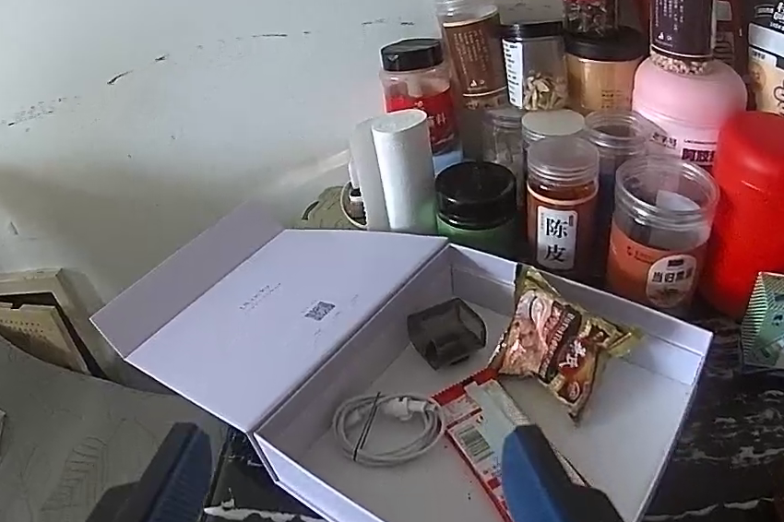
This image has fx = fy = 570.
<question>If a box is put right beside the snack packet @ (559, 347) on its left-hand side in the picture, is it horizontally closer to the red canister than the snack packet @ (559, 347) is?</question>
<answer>No</answer>
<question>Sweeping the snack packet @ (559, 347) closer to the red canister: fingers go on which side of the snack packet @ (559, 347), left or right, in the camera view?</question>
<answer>Left</answer>
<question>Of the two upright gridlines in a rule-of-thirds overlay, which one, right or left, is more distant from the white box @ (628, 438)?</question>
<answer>Left</answer>
